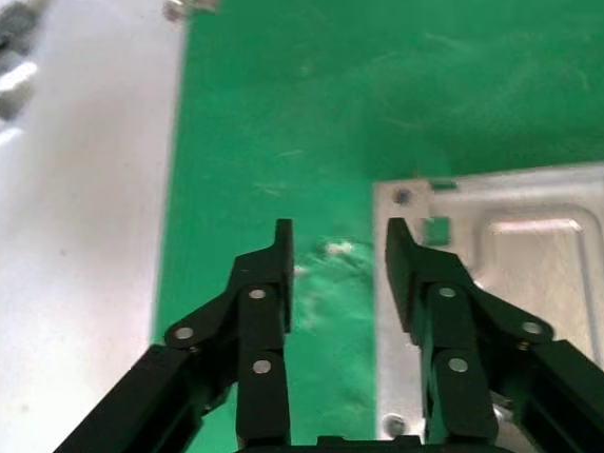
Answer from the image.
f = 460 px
Looking at pixel 168,20 and pixel 368,5, what sits nearer the lens is pixel 368,5.
The depth of pixel 366,254 is 9.0 inches.
The depth at the cloth at pixel 341,241 is 9.2 inches.
The distance from the camera to pixel 45,376 comes out to 16.6 inches.
The vector from pixel 366,254 to the cloth at pixel 341,241 has a length of 0.6 inches.
Relative to the camera, pixel 225,232 sits at a depth of 10.1 inches.
The distance separating pixel 45,376 and pixel 351,215 is roughly 13.8 inches.
The 3D distance between pixel 168,20 and pixel 225,232 comes to 13.2 inches.
